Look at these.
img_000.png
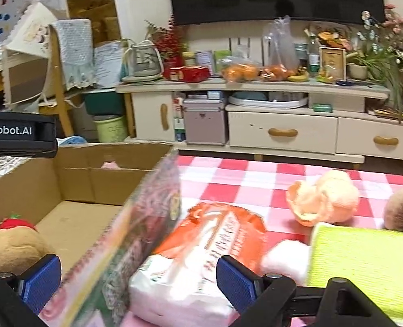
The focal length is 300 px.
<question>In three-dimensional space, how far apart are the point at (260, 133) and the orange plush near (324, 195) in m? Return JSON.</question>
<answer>{"answer_m": 1.12}</answer>
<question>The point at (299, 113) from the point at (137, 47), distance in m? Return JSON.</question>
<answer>{"answer_m": 0.98}</answer>
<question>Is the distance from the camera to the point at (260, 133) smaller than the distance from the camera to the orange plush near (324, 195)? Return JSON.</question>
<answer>{"answer": false}</answer>
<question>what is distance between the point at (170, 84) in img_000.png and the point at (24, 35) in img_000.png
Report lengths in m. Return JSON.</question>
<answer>{"answer_m": 0.87}</answer>
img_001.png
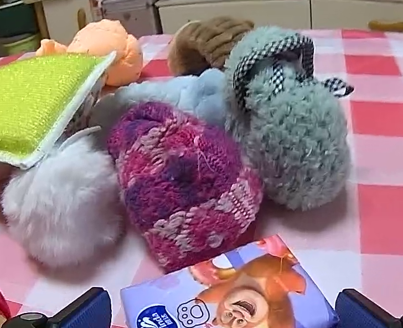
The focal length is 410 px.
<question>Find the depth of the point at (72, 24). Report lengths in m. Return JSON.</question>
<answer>{"answer_m": 1.65}</answer>
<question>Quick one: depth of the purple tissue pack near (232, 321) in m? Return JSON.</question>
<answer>{"answer_m": 0.12}</answer>
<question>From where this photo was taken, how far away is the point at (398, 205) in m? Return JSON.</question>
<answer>{"answer_m": 0.20}</answer>
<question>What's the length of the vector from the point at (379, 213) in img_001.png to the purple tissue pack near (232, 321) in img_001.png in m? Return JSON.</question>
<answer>{"answer_m": 0.12}</answer>
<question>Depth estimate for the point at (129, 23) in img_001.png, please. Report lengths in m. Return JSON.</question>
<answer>{"answer_m": 1.51}</answer>
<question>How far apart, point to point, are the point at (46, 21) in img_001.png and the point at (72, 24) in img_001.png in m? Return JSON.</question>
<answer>{"answer_m": 0.16}</answer>
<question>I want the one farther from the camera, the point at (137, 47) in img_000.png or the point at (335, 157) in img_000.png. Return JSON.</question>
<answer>{"answer": "point at (137, 47) in img_000.png"}</answer>
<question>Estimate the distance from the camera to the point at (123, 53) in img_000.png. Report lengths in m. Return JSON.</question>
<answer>{"answer_m": 1.76}</answer>
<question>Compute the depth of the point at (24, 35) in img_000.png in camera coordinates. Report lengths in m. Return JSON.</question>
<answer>{"answer_m": 1.37}</answer>
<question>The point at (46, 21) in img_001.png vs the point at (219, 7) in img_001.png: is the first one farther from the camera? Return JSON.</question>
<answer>{"answer": true}</answer>
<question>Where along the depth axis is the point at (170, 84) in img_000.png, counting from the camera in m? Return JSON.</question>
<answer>{"answer_m": 1.54}</answer>
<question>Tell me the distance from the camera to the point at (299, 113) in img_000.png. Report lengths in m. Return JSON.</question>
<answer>{"answer_m": 1.32}</answer>
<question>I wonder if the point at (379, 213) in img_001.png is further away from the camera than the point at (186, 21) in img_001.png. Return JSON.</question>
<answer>{"answer": false}</answer>
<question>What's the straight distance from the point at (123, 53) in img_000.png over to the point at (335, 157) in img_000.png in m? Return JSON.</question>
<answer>{"answer_m": 1.35}</answer>
